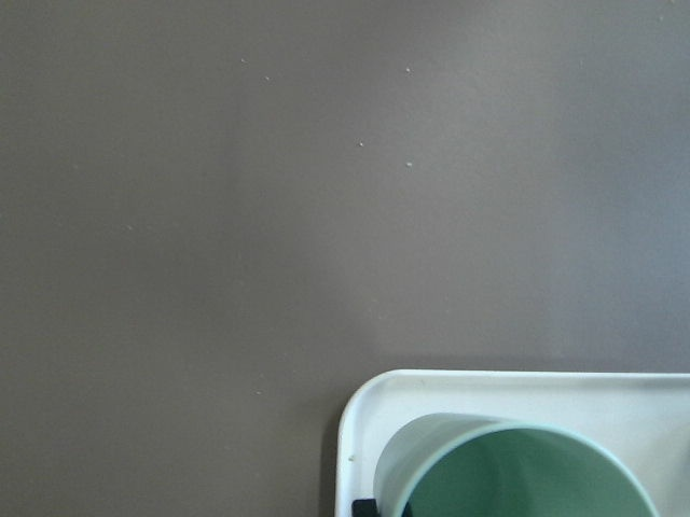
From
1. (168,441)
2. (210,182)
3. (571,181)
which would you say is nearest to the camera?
(168,441)

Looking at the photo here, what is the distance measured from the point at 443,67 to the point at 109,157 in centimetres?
20.5

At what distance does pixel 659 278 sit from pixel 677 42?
175mm

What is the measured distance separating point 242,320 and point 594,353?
8.33 inches

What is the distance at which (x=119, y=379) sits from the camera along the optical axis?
0.25m

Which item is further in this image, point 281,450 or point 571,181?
point 571,181

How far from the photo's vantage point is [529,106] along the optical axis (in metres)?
0.32

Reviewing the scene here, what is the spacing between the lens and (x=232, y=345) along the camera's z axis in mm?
265

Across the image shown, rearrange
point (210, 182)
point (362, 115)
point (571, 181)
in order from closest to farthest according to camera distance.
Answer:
point (210, 182)
point (362, 115)
point (571, 181)

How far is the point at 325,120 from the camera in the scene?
11.62 inches

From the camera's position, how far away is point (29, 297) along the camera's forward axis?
0.821 feet

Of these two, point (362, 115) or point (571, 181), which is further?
point (571, 181)

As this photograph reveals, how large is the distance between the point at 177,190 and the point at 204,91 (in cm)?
6.0

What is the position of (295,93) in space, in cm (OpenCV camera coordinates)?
(-2.9, -9.9, 29.4)

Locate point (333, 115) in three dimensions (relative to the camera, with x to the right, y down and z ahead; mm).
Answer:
(-7, -86, 297)

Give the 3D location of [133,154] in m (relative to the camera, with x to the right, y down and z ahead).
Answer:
(-0.115, -0.058, 0.271)

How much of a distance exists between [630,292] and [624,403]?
69 millimetres

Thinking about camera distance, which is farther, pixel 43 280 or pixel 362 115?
pixel 362 115

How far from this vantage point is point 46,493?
9.37 inches

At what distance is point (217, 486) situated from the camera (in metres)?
0.25

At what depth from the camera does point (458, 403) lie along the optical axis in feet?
0.92

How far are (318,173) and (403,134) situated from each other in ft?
0.19

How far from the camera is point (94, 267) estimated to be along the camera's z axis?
10.16 inches
